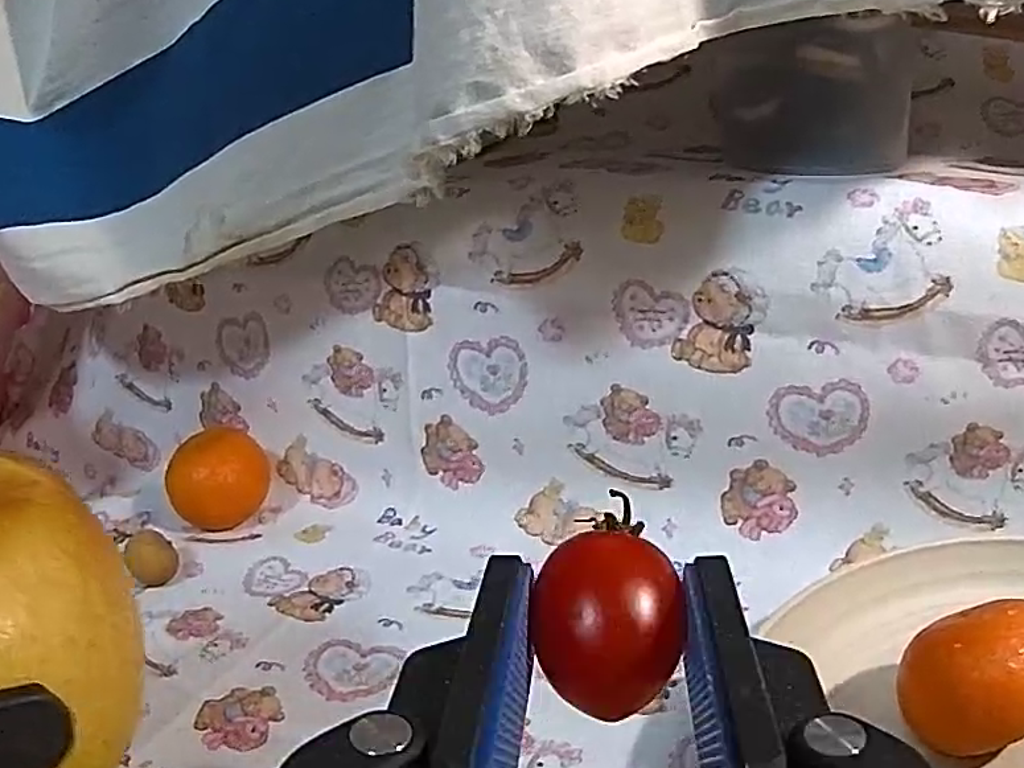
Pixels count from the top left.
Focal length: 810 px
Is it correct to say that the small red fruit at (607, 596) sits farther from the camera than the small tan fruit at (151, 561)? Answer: no
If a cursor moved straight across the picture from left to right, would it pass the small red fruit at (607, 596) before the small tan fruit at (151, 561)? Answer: no
